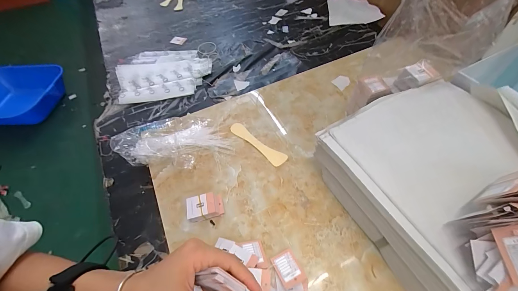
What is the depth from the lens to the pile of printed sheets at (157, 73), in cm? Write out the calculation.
Edge pixels: (117, 80), (212, 69)
Physical size across the line of sight ≈ 28.2 cm
Size in the image = sqrt((212 - 117)^2 + (80 - 69)^2) = 96 px
Focal length ≈ 230 px
Depth = focal length * physical size / size in the image = 230 * 28.2 / 96 = 67.6 cm
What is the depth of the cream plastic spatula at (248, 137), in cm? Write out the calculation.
Edge pixels: (230, 126), (284, 163)
Physical size across the line of sight ≈ 14.2 cm
Size in the image = sqrt((284 - 230)^2 + (163 - 126)^2) = 65 px
Depth = focal length * physical size / size in the image = 230 * 14.2 / 65 = 50.2 cm
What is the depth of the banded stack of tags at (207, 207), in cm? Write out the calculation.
Edge pixels: (186, 211), (223, 203)
Physical size across the line of sight ≈ 6.8 cm
Size in the image = sqrt((223 - 186)^2 + (211 - 203)^2) = 38 px
Depth = focal length * physical size / size in the image = 230 * 6.8 / 38 = 41.2 cm
